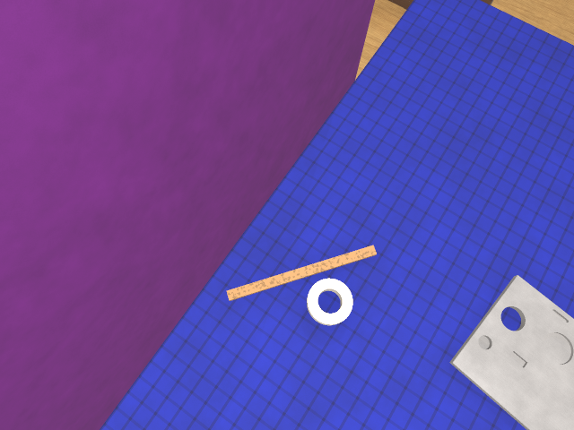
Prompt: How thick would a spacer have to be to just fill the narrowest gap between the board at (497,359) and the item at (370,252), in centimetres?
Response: 16

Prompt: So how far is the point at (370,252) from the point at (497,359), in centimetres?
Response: 21

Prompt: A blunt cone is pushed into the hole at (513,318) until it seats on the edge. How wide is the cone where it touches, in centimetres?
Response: 3

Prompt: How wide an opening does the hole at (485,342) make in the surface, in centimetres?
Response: 2

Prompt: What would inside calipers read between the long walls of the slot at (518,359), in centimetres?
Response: 1

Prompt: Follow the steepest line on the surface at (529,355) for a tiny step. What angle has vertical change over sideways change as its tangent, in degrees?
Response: 1

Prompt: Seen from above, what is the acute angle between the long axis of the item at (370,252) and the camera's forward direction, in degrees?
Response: 73

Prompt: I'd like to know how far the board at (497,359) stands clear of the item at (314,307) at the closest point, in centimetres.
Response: 14

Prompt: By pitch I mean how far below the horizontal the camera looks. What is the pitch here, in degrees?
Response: 72

